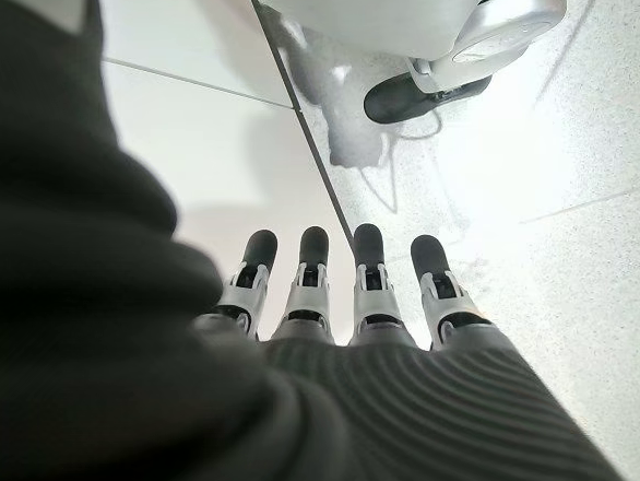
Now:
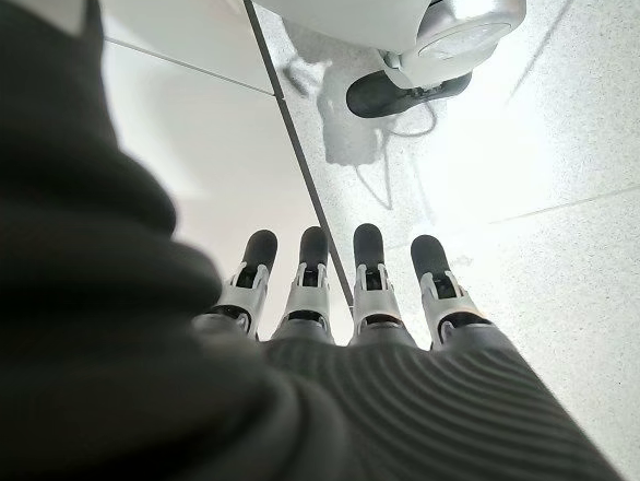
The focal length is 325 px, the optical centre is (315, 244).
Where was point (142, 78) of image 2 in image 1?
[171, 102]
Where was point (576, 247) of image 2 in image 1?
[612, 243]
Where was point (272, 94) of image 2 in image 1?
[291, 107]
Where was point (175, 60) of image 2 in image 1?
[199, 82]
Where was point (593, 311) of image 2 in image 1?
[634, 308]
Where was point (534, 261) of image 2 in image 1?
[569, 260]
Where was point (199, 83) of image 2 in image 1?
[223, 103]
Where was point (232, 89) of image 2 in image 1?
[253, 105]
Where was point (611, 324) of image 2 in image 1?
out of view
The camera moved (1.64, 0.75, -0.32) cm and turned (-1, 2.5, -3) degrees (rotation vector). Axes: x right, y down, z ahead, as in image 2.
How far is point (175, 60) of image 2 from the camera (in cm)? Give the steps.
Match in image 1: (199, 82)
Lens distortion: small
Corrected for the turn = (199, 82) rotated by (1, -2.5, 3) degrees = (191, 66)
Parallax in x = 191 - 175 = 16 px
Pixels from centre = 191 - 315 = -124 px
Depth = (focal length * move right - pixels from centre * move ahead) / parallax = (325 * 1.64 - (-124) * (-0.32)) / 16 = (533 - 39.68) / 16 = 493.32 / 16 = 30.8 cm
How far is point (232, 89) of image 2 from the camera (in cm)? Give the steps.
Match in image 1: (253, 105)
Lens distortion: small
Corrected for the turn = (253, 105) rotated by (1, -2.5, 3) degrees = (245, 93)
Parallax in x = 245 - 232 = 13 px
Pixels from centre = 245 - 315 = -70 px
Depth = (focal length * move right - pixels from centre * move ahead) / parallax = (325 * 1.64 - (-70) * (-0.32)) / 13 = (533 - 22.4) / 13 = 510.6 / 13 = 39.3 cm
